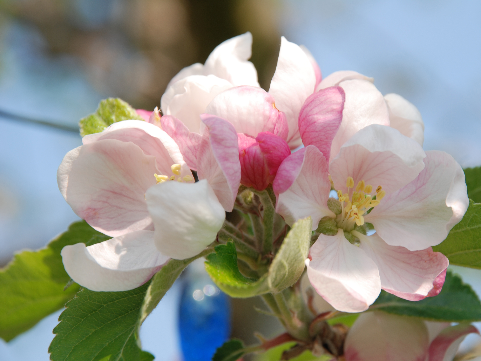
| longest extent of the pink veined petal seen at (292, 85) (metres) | 0.023 |
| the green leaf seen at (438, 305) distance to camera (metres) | 0.163 |
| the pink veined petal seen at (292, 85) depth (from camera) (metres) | 0.140 |
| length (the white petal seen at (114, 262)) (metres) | 0.019 |
